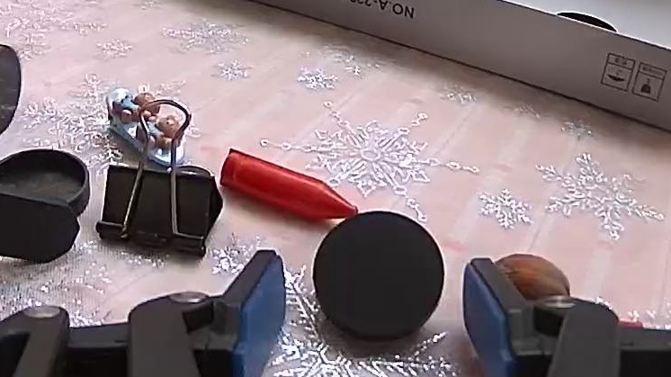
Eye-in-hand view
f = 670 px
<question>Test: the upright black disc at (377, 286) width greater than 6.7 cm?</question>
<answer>No</answer>
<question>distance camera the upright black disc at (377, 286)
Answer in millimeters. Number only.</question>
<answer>148</answer>
